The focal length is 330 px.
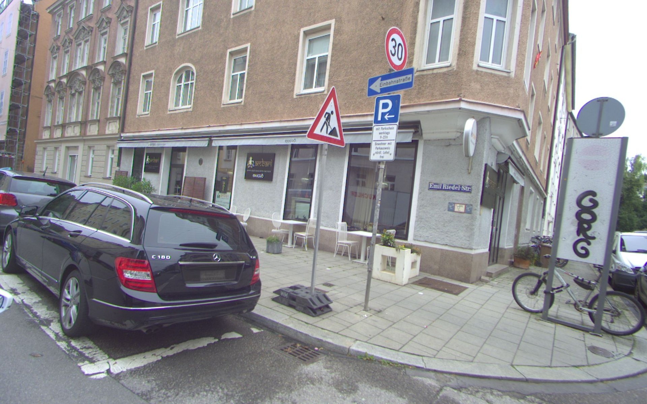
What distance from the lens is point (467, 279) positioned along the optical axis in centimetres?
749

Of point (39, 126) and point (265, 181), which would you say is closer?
point (265, 181)

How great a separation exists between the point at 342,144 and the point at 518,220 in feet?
35.2

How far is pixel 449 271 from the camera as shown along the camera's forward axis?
25.4 feet

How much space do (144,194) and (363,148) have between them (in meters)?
8.88

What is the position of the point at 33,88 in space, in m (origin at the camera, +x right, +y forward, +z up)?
(-25.23, 28.80, 10.26)

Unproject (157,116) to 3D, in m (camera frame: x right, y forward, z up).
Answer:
(-8.09, 16.01, 4.38)

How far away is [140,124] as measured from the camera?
16952 millimetres

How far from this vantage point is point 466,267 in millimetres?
7523

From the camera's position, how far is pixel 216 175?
13.1 meters

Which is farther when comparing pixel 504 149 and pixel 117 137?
pixel 117 137

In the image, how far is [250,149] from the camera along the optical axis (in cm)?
1195

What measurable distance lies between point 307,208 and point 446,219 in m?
4.58

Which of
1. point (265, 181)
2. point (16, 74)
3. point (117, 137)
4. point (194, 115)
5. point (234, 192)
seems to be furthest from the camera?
point (16, 74)

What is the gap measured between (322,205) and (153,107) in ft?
37.8

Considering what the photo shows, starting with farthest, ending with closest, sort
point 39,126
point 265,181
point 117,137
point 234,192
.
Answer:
point 39,126 > point 117,137 > point 234,192 > point 265,181

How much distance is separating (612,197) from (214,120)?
12517mm

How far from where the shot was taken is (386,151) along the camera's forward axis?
490 cm

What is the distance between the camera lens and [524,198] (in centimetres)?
1368

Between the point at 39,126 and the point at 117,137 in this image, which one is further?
the point at 39,126

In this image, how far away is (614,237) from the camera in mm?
5012

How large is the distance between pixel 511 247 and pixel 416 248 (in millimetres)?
6471

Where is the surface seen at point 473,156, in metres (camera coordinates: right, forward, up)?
(3.32, 7.45, 1.19)
